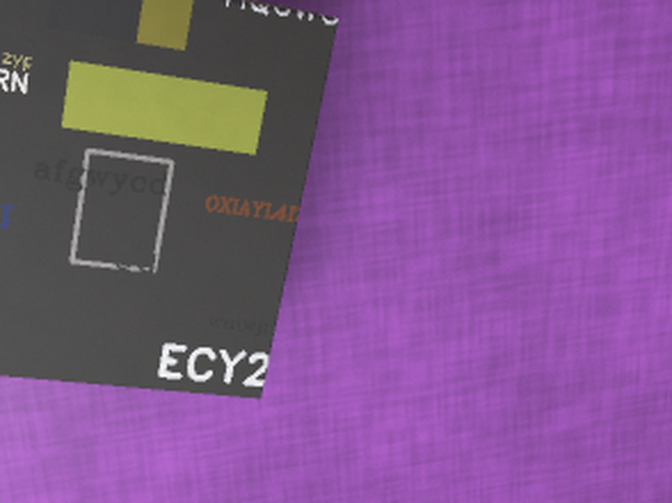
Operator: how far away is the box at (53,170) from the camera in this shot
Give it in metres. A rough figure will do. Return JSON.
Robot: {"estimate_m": 0.26}
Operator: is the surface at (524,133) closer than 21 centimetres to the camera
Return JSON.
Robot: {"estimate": false}
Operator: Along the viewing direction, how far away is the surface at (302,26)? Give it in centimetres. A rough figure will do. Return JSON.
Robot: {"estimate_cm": 27}
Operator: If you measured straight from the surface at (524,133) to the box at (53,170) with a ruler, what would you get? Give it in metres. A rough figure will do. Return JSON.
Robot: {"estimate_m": 0.18}
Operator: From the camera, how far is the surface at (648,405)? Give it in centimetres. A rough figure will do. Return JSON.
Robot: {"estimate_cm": 41}
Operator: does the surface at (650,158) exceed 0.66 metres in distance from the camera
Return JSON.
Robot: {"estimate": false}
